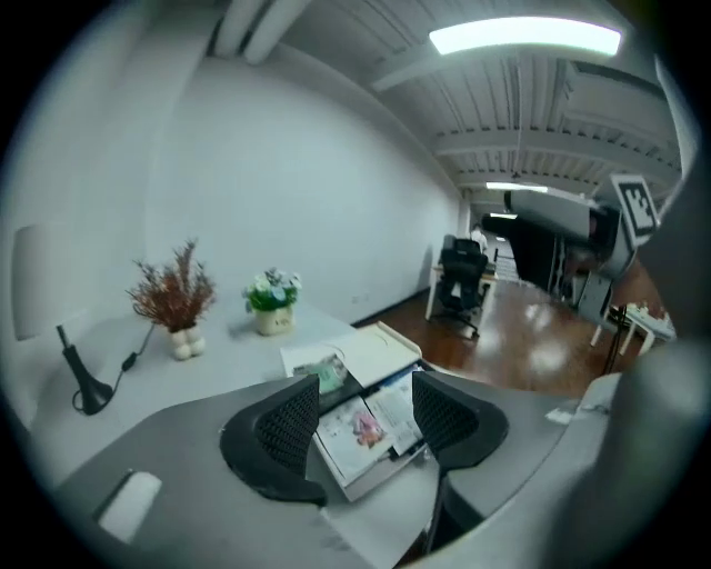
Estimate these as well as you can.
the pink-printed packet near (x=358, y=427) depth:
19 cm
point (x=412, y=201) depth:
209 cm
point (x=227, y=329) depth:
45 cm
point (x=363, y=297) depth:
186 cm
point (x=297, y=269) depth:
121 cm
